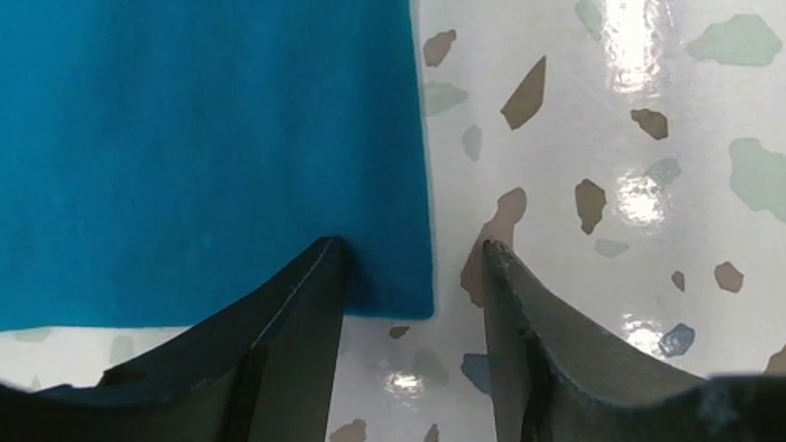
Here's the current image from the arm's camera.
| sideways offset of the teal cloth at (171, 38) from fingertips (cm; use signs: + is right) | -5.8 |
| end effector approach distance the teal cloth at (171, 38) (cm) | 3.8 |
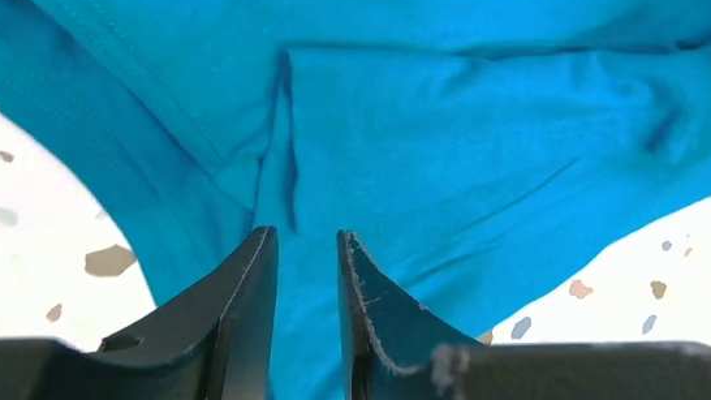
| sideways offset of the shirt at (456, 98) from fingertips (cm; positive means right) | 6.1 |
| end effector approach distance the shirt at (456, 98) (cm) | 8.0 |
